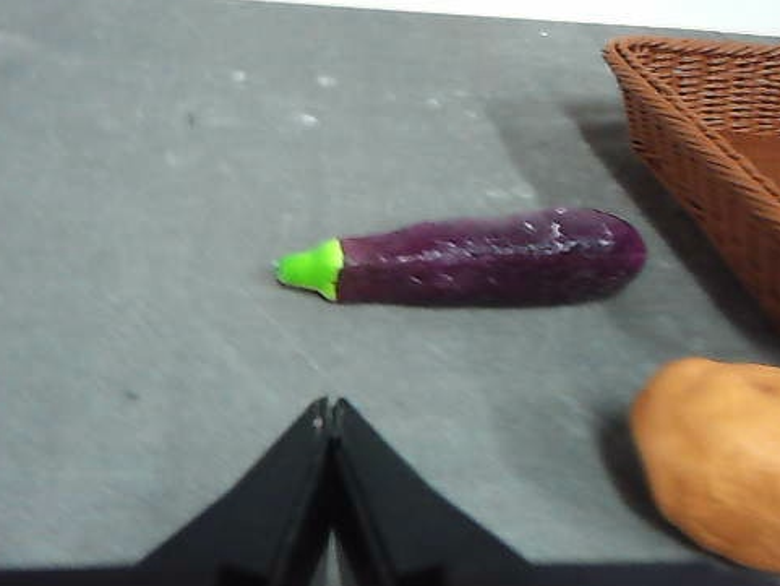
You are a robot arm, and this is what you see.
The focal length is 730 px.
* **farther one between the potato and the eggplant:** The eggplant
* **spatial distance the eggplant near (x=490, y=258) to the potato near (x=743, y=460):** 132 millimetres
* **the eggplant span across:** 40 millimetres
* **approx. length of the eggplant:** 172 millimetres
